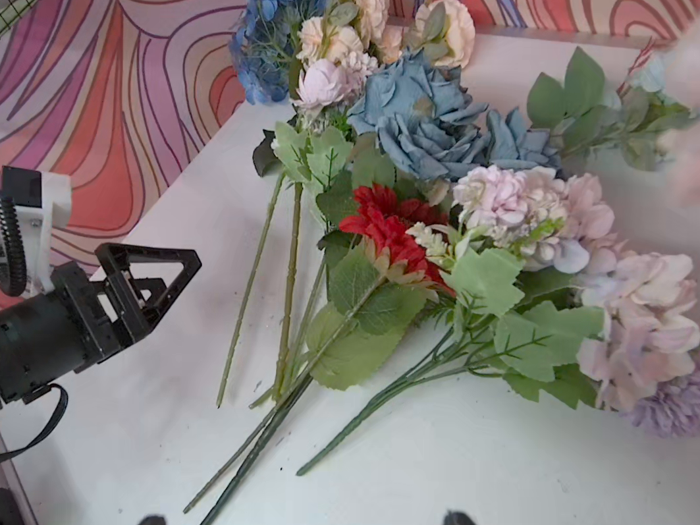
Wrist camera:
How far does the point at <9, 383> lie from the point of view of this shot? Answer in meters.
Its depth is about 0.255 meters.
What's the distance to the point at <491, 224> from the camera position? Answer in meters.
Its depth is about 0.254 meters.
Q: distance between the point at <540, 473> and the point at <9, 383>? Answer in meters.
They're about 0.351 meters apart.
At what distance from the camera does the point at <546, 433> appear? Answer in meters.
It's about 0.317 meters away.
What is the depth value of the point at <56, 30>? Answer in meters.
The depth is 0.512 meters.
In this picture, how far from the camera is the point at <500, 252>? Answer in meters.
Estimated at 0.249 meters.
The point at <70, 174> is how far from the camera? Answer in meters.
It's about 0.575 meters away.
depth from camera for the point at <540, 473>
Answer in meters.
Somewhere near 0.305 meters.
